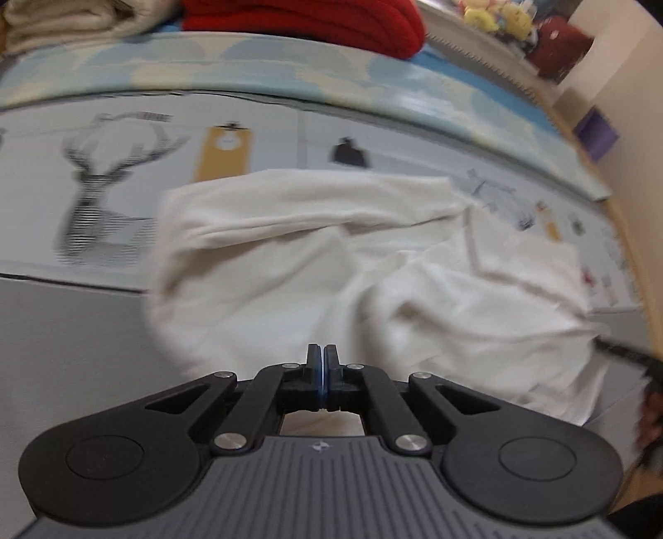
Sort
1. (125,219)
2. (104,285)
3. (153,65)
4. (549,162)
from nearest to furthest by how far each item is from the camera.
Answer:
(104,285) < (125,219) < (153,65) < (549,162)

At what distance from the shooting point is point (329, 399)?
101mm

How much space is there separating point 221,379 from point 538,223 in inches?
24.14

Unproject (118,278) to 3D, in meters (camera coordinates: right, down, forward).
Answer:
(-0.189, 0.000, 0.240)

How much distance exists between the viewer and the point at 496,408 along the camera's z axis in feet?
0.231

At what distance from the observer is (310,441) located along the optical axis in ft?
0.200

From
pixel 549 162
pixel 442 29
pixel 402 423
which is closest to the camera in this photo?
pixel 402 423

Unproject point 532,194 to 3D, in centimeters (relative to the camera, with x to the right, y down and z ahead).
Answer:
(44.2, -17.7, 52.6)

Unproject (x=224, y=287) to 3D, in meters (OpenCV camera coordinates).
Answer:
(-0.083, 0.007, 0.249)

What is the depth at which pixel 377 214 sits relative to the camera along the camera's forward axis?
1.060ft

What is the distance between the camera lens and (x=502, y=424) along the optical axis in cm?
6.0

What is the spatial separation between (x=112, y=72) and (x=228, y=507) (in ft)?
1.985

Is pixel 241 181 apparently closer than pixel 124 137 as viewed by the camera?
Yes

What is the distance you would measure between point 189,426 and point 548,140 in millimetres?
1142

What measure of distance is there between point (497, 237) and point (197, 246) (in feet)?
1.251

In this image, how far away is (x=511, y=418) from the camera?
0.062 m

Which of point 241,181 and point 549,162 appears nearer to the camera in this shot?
point 241,181

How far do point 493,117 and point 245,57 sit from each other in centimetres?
61.3

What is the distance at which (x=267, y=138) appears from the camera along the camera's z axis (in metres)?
0.367

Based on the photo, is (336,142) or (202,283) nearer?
(202,283)

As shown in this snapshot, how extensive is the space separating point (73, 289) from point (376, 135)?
1.475 ft

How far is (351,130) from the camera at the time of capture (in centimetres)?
42.4

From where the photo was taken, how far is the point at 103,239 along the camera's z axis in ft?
0.815
